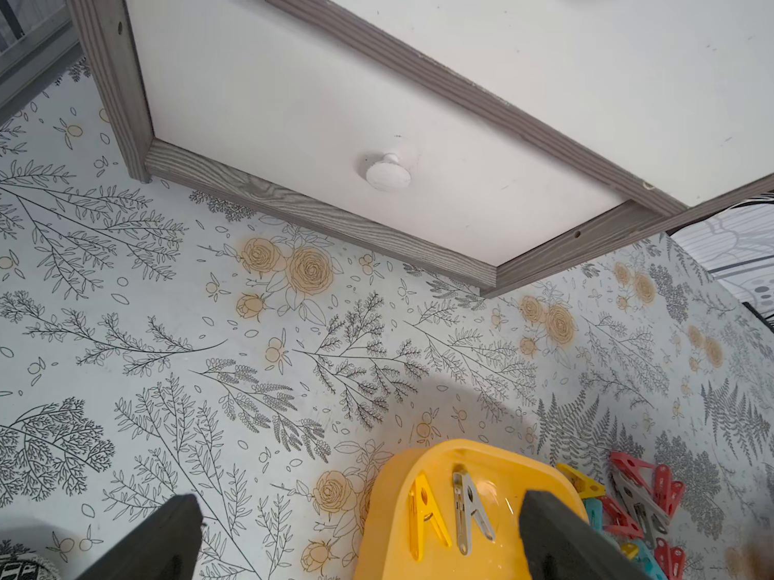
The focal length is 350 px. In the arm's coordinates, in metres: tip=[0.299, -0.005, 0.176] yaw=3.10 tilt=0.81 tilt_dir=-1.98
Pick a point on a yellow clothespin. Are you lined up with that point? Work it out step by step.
Yellow clothespin: at (422, 504)
Where the gripper would land if it went straight down: (270, 451)
Offset right in the image ≈ 0.115 m
Offset up in the image ≈ -0.039 m
Image right, in the arm's axes = (cos(yaw), sin(yaw)) = (cos(3.10), sin(3.10)) = (-0.999, 0.042)
Image up, in the arm's axes = (-sin(yaw), cos(yaw)) = (-0.042, -0.999)
Move = offset right · image right + offset up · image up = 0.115 · (-0.999, 0.042) + (-0.039) · (-0.042, -0.999) = (-0.113, 0.044) m
Goal = tip + move = (0.299, -0.005) + (-0.113, 0.044) = (0.186, 0.039) m
Distance to move = √((-0.113)² + 0.044²) = 0.121 m
Lined up (within 0.02 m)? 0.121 ≥ 0.02, so no
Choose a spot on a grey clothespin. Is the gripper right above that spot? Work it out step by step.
Grey clothespin: at (467, 495)
Where the gripper would land if it went straight down: (270, 451)
Offset right in the image ≈ 0.157 m
Offset up in the image ≈ -0.037 m
Image right, in the arm's axes = (cos(yaw), sin(yaw)) = (cos(3.10), sin(3.10)) = (-0.999, 0.042)
Image up, in the arm's axes = (-sin(yaw), cos(yaw)) = (-0.042, -0.999)
Move = offset right · image right + offset up · image up = 0.157 · (-0.999, 0.042) + (-0.037) · (-0.042, -0.999) = (-0.155, 0.044) m
Goal = tip + move = (0.299, -0.005) + (-0.155, 0.044) = (0.144, 0.039) m
Distance to move = √((-0.155)² + 0.044²) = 0.161 m
Lined up (within 0.02 m)? 0.161 ≥ 0.02, so no
